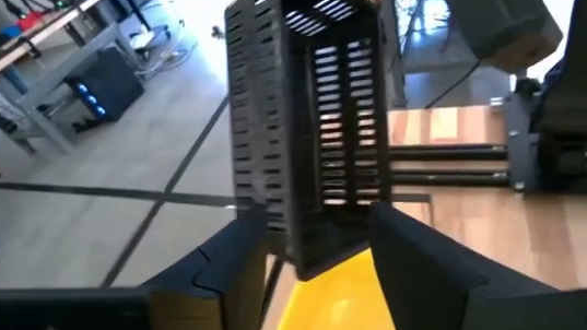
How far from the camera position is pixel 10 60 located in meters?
2.491

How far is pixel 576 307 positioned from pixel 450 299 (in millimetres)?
26

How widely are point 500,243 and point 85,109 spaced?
11.978ft

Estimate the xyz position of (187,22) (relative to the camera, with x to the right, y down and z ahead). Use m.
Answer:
(-1.367, -1.839, 4.472)

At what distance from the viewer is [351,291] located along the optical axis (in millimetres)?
455

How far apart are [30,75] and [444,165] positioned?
10.761ft

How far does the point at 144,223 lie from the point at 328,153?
2072 mm

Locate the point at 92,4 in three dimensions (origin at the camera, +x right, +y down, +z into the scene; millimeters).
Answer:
(-1892, -1506, 3220)

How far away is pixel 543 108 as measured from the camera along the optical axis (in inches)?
16.62

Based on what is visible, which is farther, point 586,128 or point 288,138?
point 586,128

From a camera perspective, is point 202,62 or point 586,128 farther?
point 202,62

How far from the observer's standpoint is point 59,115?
3218 millimetres

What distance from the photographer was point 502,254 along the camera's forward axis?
0.467 meters

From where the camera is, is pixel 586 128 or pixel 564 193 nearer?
pixel 586 128

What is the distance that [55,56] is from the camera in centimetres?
300.1

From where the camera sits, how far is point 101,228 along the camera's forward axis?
85.62 inches

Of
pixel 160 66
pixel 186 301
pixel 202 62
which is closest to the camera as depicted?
pixel 186 301

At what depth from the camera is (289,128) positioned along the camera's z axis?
16.3 cm

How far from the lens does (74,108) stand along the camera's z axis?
3.281 m

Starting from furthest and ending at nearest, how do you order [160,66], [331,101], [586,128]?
[160,66]
[586,128]
[331,101]

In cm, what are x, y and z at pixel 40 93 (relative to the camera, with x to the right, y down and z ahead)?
(-203.6, -57.7, 276.3)

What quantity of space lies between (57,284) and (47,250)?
0.359 metres

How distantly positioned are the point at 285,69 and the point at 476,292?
0.129m
